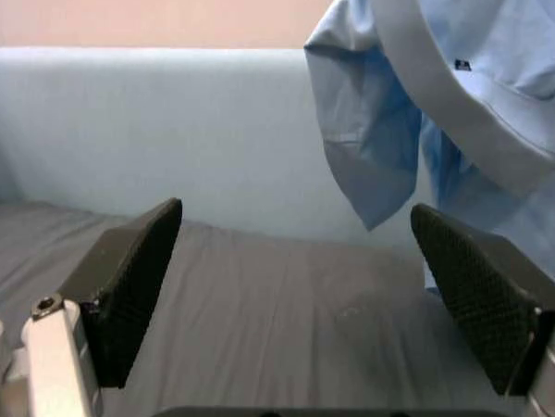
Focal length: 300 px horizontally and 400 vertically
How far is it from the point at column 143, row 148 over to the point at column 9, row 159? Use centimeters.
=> roughly 53.3 centimeters
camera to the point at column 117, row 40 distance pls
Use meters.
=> roughly 0.971 meters
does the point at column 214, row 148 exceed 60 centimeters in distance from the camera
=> yes
